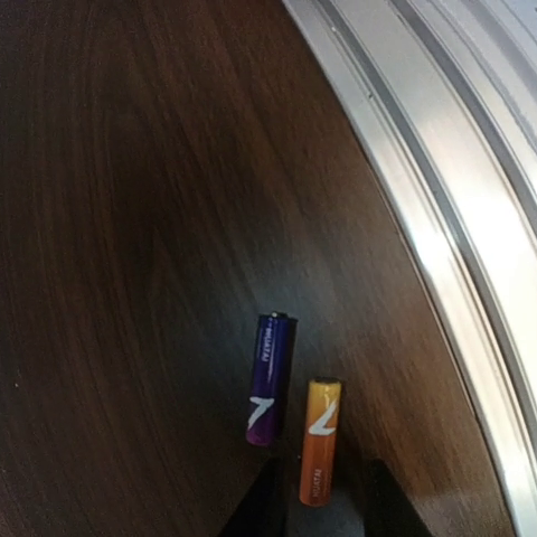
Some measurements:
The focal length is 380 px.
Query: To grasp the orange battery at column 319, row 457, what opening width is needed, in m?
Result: 0.010m.
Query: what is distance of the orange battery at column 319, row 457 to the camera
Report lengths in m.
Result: 0.111m.
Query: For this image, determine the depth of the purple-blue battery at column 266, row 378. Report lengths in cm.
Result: 11.6cm.
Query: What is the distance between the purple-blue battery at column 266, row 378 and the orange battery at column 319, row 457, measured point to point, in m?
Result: 0.030m.
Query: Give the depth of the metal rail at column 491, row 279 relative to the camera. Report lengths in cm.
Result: 11.7cm.
